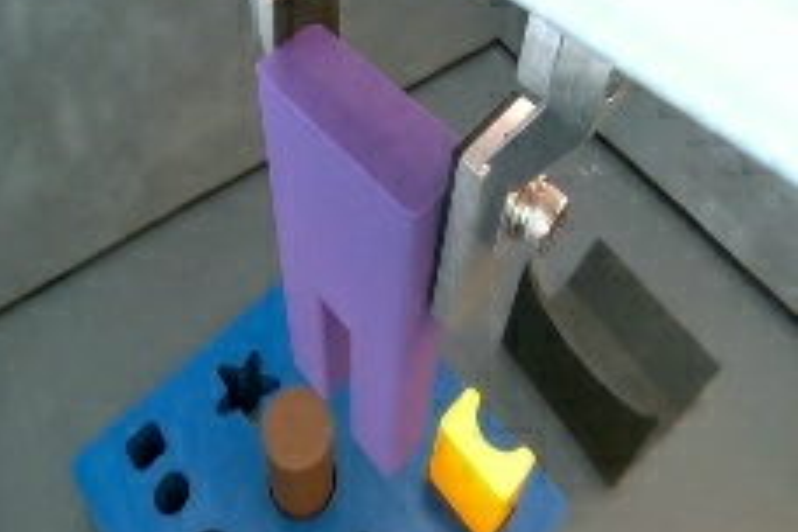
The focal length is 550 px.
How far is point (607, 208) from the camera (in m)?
0.54
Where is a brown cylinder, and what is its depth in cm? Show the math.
Pixel: (299, 435)
Opposite edges: (268, 455), (331, 451)
Size in pixels = √((331 - 268)² + (455 - 451)²) = 63 px
Real size ≈ 3.5 cm
Depth = focal length × real size / size in pixels = 550 × 3.5 / 63 = 30.6 cm
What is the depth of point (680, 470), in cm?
40.9
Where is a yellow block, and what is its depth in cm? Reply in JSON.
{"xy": [481, 481], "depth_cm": 30.3}
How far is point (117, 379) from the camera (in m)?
0.44
